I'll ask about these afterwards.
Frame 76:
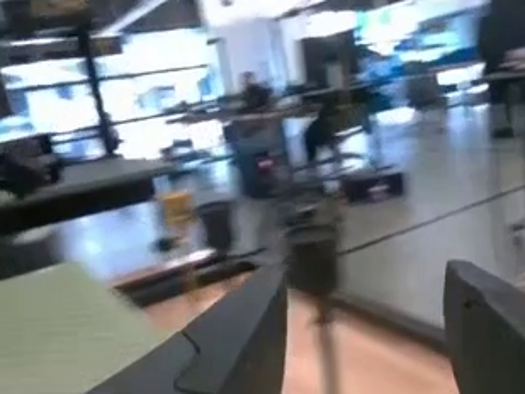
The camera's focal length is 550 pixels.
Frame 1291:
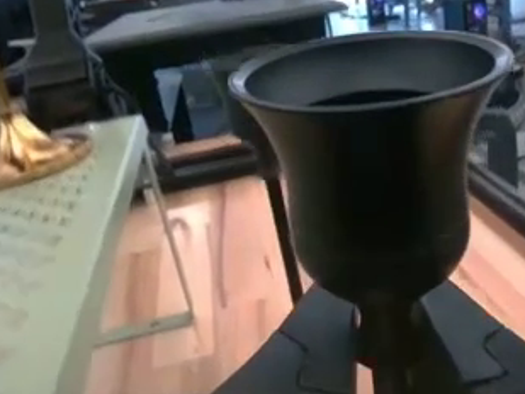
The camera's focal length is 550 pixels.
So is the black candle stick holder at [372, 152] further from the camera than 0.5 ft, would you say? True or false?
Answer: False
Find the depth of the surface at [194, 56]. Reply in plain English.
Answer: Around 3.0 ft.
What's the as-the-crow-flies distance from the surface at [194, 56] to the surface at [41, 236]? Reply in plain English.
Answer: About 2.4 ft apart.
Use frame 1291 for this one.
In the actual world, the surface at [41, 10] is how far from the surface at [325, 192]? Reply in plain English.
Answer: roughly 2.0 ft
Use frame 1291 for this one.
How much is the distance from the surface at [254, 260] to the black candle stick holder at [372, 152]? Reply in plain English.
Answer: Roughly 1.4 ft in a straight line.
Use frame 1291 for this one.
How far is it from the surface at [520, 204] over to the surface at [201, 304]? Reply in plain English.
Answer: Roughly 0.9 ft in a straight line.
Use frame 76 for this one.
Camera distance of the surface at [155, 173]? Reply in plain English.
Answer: Roughly 3.7 ft from the viewpoint.
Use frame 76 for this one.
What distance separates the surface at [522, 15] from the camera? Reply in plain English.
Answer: 8.3 ft.
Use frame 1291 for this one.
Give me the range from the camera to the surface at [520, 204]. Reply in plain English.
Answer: About 1.5 ft.
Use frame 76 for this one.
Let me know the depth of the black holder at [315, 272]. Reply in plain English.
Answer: Maybe 0.8 ft.
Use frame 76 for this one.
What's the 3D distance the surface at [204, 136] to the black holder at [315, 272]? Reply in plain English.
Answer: Somewhere around 16.7 ft.
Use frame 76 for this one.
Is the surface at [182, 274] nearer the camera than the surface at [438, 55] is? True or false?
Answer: True
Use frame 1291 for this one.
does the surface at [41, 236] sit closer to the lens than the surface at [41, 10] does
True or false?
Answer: True
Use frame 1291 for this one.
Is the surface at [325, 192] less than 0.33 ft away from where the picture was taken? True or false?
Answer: True
